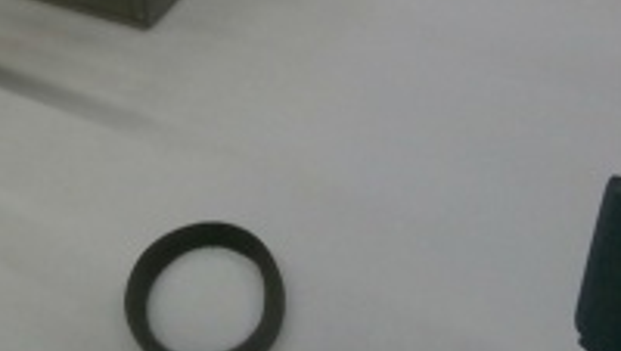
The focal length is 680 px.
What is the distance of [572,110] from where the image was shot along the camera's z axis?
26.9 centimetres

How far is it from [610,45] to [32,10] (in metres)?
0.245

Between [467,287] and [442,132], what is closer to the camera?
[467,287]

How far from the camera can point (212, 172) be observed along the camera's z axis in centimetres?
23.3

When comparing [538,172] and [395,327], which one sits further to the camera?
[538,172]

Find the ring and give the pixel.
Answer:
[206,299]

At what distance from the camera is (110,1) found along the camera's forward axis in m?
0.278

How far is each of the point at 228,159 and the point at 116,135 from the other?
43 mm

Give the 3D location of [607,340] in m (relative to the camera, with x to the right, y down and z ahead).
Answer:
(0.036, 0.020, 0.092)

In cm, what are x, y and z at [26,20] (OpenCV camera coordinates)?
(-12.7, -7.0, 28.4)

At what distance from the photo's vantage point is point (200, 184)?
228 millimetres

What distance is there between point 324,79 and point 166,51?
0.066 metres

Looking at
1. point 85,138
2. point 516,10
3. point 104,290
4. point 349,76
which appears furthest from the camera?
point 516,10

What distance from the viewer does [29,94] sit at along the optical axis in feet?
0.823

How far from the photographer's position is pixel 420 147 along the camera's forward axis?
0.249m

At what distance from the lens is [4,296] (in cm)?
19.1

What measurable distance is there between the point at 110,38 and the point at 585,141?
187 mm

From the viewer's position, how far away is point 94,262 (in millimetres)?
203
